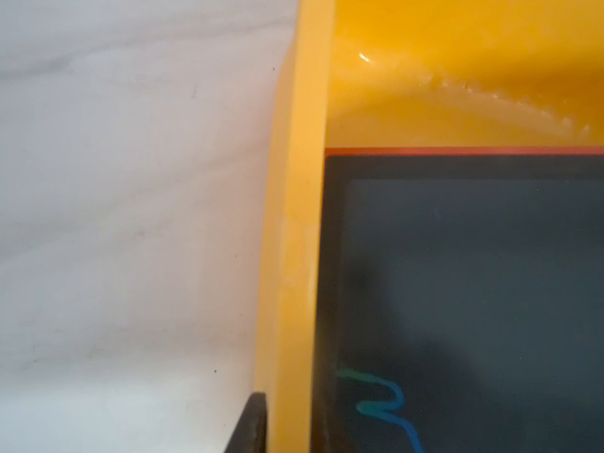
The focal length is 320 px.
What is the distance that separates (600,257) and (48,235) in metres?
0.190

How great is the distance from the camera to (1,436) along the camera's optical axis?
0.099m

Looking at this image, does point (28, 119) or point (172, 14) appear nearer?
point (28, 119)

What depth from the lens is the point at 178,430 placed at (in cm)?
11.9

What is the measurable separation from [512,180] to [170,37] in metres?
0.139

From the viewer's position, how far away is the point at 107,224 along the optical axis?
11.4 centimetres

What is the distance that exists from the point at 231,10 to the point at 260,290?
0.111 meters

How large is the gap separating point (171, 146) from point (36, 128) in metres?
0.043

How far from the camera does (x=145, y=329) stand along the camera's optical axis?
11.7cm

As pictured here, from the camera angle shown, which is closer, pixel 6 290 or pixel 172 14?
pixel 6 290

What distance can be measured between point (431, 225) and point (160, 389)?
4.51 inches

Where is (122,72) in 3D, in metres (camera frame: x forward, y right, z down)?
(0.119, -0.067, -0.053)

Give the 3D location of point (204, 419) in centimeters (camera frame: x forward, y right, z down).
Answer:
(12.3, -3.8, 6.9)

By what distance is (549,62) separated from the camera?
0.533 feet

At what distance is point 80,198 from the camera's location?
0.111 meters

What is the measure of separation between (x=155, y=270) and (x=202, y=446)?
6.5 cm

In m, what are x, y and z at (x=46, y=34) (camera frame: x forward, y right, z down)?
(0.110, -0.089, -0.062)

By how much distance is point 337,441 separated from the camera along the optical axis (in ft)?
0.238

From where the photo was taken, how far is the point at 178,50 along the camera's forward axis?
0.416 ft

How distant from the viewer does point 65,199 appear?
0.109m
